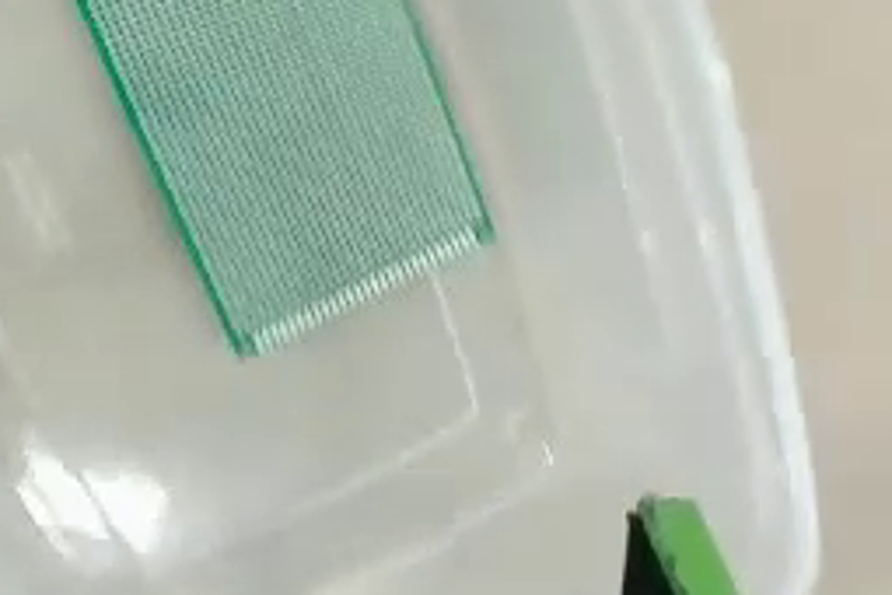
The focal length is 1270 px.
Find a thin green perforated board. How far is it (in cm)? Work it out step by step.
Pixel: (243, 8)
Edges: (149, 156), (422, 38)
Apparent size = sqrt((422 - 149)^2 + (156 - 38)^2) = 297 px
Physical size: about 7.8 cm
Depth = focal length * physical size / apparent size = 1270 * 7.8 / 297 = 33.4 cm
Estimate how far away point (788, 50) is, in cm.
36.3
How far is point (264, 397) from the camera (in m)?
0.35
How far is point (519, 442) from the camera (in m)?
0.37
